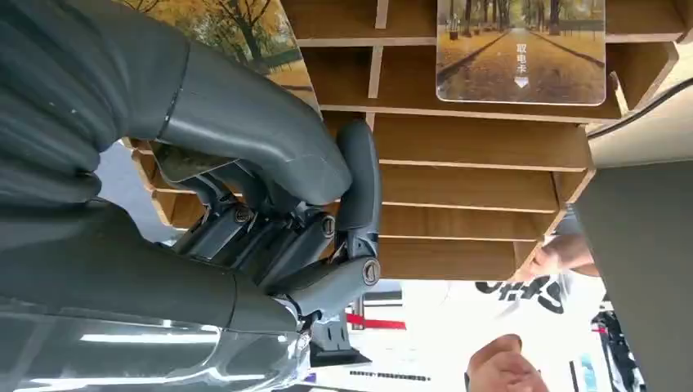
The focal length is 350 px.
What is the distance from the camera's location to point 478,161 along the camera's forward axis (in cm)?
18.1

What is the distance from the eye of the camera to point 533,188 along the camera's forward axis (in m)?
0.200

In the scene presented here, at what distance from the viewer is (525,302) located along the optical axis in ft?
2.394

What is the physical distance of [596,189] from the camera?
1.173 ft

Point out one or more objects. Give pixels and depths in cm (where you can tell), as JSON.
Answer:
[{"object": "card", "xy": [238, 32]}, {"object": "rack", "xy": [481, 187], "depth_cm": 20.1}]

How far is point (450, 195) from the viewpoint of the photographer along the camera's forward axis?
20.1 cm
